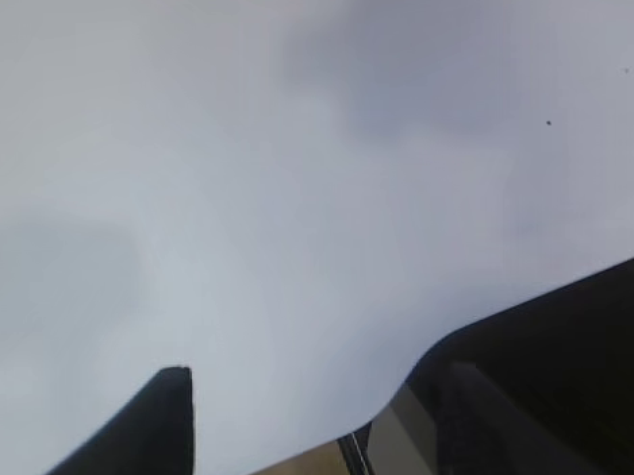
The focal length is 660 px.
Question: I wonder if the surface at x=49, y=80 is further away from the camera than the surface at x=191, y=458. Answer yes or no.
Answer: Yes.

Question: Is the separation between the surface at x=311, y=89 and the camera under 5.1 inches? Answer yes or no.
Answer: No.

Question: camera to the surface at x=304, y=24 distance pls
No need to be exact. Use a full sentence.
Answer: The surface at x=304, y=24 lies at roughly 11 inches from the camera.

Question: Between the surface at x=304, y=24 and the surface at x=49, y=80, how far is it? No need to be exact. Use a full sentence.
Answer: Taking depth into account, the surface at x=49, y=80 and the surface at x=304, y=24 are 4 inches apart.

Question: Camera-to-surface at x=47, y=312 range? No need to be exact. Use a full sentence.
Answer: Looking through the camera, the surface at x=47, y=312 is about 11 inches away.

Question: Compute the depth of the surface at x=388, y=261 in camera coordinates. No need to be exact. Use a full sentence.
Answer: The depth at the surface at x=388, y=261 is 12 inches.

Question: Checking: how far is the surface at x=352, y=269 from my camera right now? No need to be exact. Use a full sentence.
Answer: The distance from the camera to the surface at x=352, y=269 is 11 inches.

